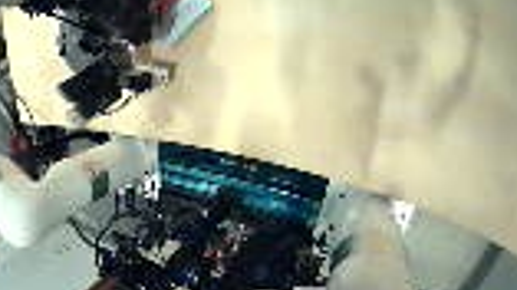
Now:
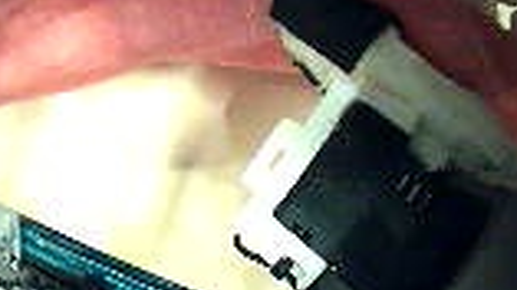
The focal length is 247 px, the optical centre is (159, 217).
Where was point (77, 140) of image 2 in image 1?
[215, 74]
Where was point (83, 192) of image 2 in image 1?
[223, 111]
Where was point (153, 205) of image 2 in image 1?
[277, 110]
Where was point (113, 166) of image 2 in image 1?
[245, 87]
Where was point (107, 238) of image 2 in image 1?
[243, 144]
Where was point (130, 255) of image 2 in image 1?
[262, 153]
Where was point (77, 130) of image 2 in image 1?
[214, 67]
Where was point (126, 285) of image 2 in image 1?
[254, 194]
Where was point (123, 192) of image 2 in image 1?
[254, 105]
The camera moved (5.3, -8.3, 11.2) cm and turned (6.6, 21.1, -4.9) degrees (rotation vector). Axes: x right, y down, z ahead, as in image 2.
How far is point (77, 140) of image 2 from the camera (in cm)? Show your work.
In image 1: (215, 74)
Lens distortion: too large to triangulate
Estimated depth ~ 23.4 cm
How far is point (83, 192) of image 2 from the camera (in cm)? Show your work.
In image 1: (223, 111)
Lens distortion: too large to triangulate
Estimated depth ~ 25.4 cm
